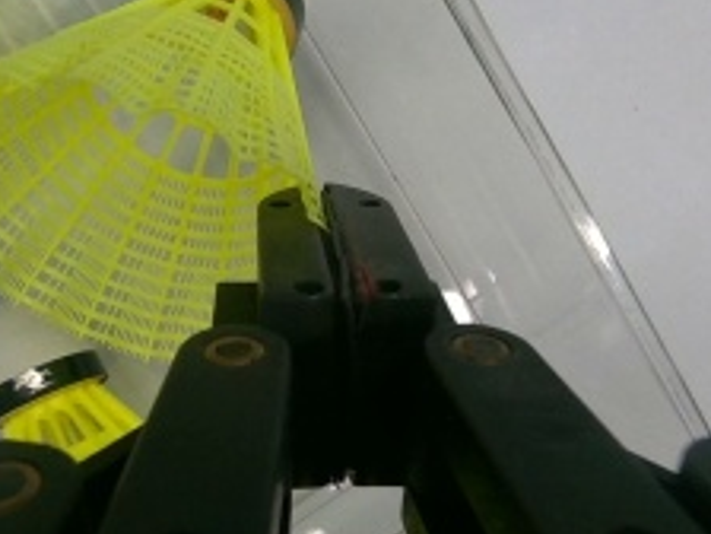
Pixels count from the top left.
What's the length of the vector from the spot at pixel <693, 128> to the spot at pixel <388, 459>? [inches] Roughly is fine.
Approx. 6 in
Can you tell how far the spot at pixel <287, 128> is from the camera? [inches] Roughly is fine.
Approx. 4 in
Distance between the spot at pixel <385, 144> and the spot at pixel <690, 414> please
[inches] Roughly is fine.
Approx. 5 in
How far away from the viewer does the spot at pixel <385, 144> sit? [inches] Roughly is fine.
Approx. 7 in
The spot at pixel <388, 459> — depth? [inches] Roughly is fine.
Approx. 3 in
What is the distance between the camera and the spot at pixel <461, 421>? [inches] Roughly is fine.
Approx. 3 in
